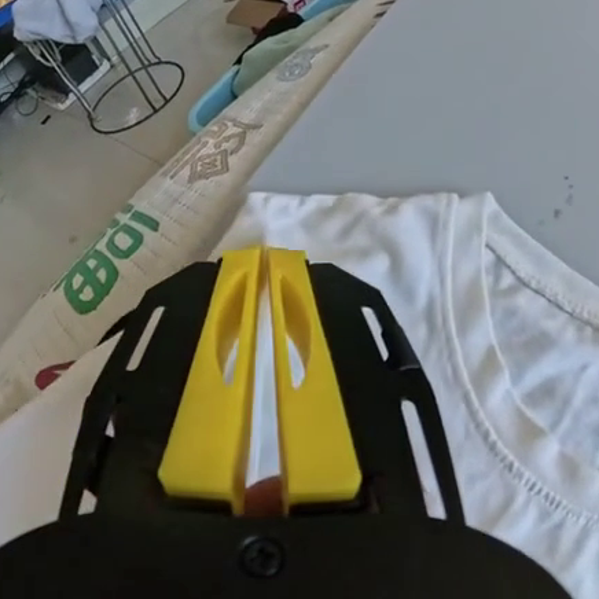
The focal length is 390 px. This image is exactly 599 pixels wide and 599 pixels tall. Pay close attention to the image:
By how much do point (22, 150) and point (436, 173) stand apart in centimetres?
158.8

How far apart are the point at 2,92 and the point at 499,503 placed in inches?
85.68

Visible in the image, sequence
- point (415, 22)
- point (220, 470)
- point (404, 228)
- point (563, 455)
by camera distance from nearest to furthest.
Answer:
point (220, 470), point (563, 455), point (404, 228), point (415, 22)

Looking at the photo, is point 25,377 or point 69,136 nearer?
point 25,377

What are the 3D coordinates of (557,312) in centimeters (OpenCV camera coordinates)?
(12.1, 0.9, 16.3)

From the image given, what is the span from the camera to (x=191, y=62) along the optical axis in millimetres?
1148

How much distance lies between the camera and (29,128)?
1.25 metres

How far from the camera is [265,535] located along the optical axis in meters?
0.05

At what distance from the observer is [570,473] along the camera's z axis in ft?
0.44

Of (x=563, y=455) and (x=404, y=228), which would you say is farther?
(x=404, y=228)

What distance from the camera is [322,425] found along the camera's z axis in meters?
0.07

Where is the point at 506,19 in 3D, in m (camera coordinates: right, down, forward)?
(0.188, -0.236, 0.259)

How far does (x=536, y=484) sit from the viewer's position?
13.6 centimetres

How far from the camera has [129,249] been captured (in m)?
0.26

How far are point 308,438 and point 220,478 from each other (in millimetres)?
17

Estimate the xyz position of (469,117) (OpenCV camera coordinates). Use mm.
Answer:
(111, -113, 220)

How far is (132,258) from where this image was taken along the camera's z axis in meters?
0.26

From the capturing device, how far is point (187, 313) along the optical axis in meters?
0.09

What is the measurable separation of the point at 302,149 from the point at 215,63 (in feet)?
3.74

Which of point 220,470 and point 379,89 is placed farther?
point 379,89

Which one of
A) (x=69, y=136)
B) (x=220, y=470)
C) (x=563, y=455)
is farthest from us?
(x=69, y=136)

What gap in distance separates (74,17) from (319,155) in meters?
0.91

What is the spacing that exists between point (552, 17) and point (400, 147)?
0.24 m
